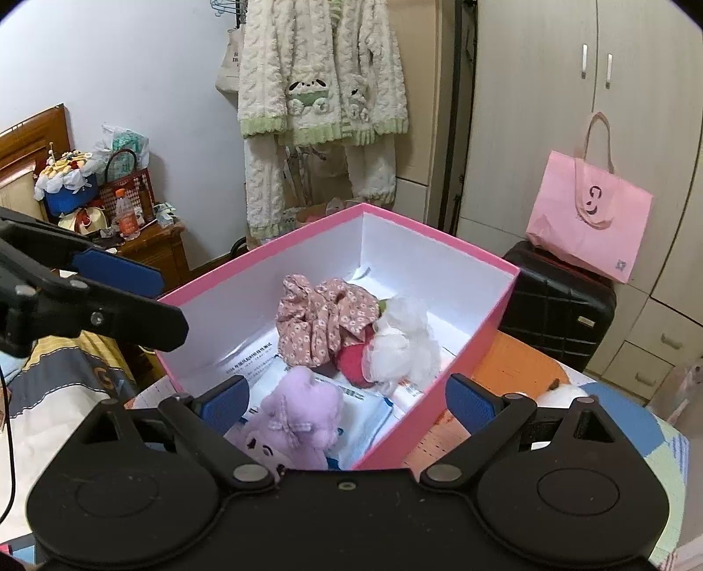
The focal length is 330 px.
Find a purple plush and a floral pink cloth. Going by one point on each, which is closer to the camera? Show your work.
Purple plush: pixel (303, 413), depth ≈ 21.2 cm
Floral pink cloth: pixel (325, 321), depth ≈ 28.7 cm
Comparison: 21.2 < 28.7
Closer to the camera: purple plush
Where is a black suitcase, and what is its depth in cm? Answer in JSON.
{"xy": [558, 303], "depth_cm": 71.3}
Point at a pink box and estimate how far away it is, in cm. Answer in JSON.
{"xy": [440, 237], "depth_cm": 33.8}
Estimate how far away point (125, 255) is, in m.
0.88
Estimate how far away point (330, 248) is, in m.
0.38
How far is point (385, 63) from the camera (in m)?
0.83
